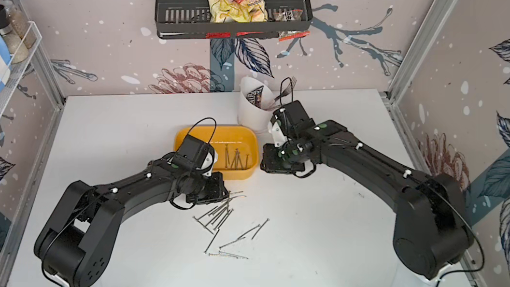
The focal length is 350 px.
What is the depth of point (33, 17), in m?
1.051
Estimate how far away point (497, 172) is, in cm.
83.9
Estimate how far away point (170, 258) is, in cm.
88.8
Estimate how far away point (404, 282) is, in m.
0.573
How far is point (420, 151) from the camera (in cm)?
113.3
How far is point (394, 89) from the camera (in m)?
1.239
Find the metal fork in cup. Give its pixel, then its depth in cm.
(289, 88), 107.7 cm
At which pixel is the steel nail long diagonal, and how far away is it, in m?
(239, 237), 0.912 m
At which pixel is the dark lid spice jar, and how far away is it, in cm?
(4, 16), 80.1 cm
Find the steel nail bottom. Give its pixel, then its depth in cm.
(225, 254), 88.9 cm
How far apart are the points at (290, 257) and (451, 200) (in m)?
0.467
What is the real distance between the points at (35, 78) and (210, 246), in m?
0.779
